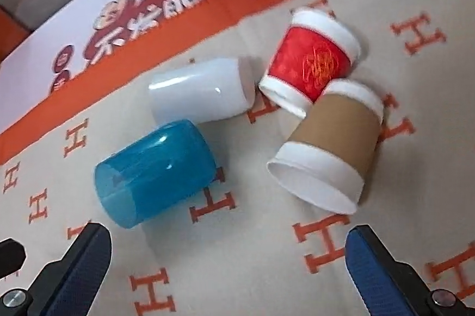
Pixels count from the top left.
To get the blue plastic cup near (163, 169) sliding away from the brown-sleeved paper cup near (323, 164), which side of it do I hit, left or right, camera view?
Right.
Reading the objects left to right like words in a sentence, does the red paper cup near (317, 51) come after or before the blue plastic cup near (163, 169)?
After.
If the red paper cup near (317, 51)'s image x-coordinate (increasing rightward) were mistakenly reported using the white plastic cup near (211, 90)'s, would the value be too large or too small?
Too small.
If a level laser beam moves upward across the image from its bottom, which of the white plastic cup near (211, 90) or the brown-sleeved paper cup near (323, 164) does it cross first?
The brown-sleeved paper cup.
